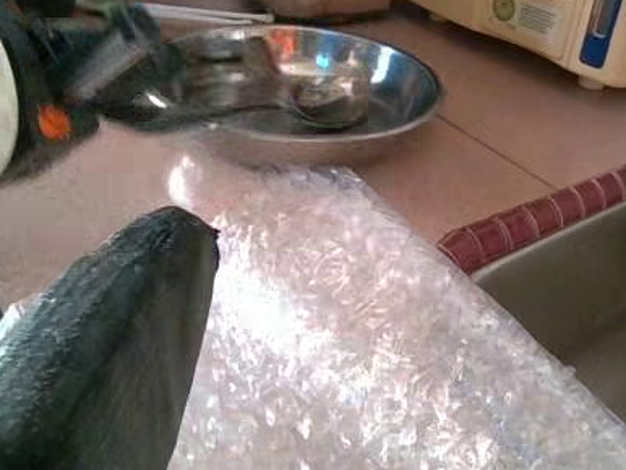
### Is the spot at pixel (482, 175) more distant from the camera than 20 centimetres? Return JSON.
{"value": true}

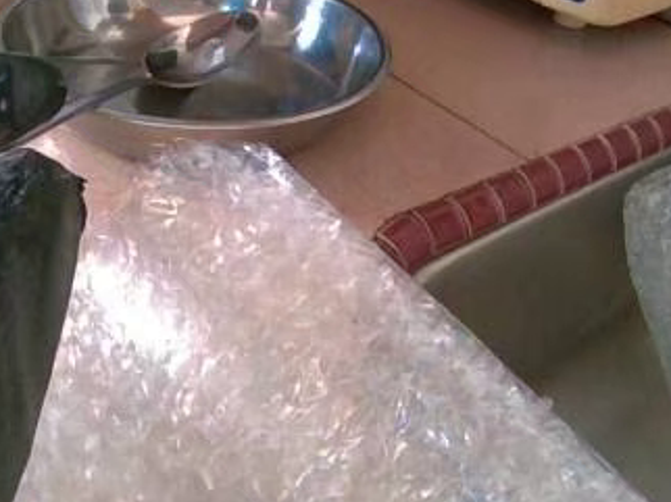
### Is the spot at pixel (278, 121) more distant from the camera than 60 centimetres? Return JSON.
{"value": false}

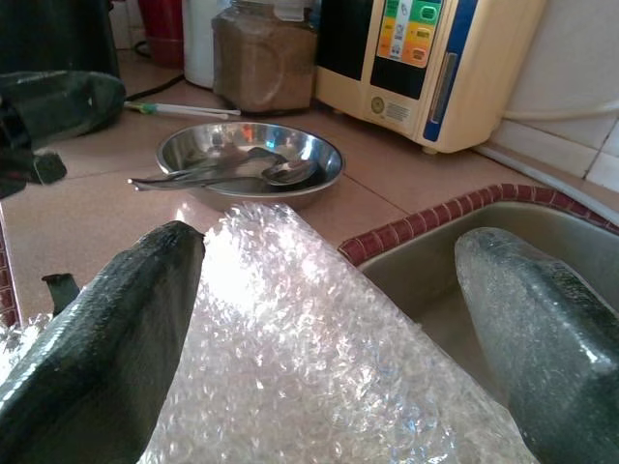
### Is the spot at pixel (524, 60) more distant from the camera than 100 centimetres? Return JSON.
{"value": false}

